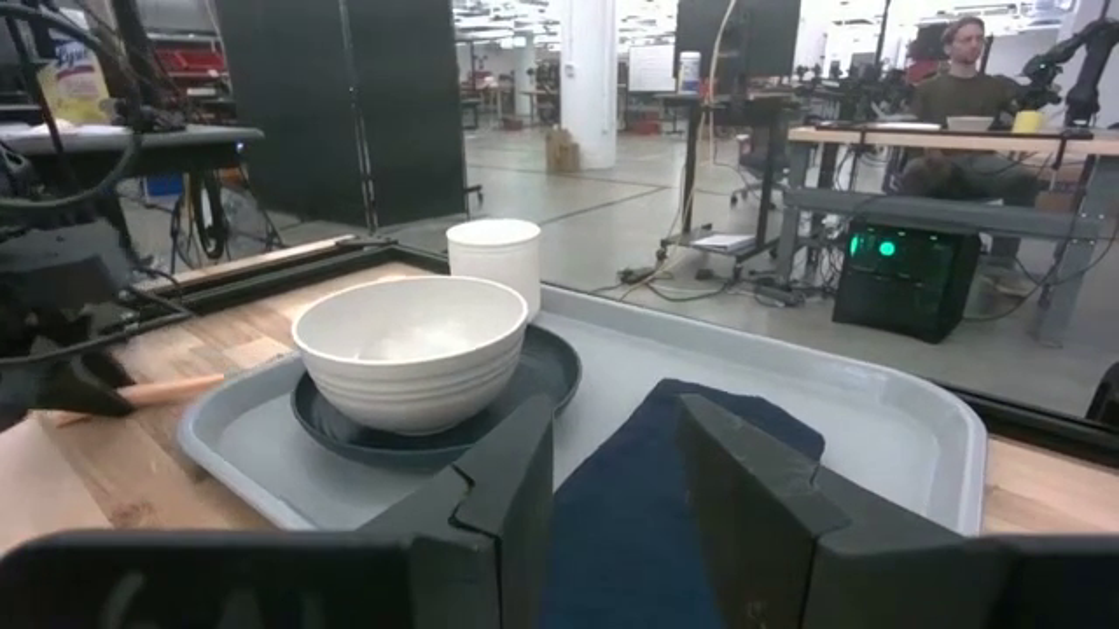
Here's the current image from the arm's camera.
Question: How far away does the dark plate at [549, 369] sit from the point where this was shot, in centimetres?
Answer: Estimated at 43.3 centimetres.

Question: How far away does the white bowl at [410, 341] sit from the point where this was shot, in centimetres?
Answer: Estimated at 42.8 centimetres.

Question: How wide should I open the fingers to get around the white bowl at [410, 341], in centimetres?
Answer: I'd put it at 12.3 centimetres.

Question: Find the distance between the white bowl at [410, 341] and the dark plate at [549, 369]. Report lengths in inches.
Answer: It's about 4.2 inches.

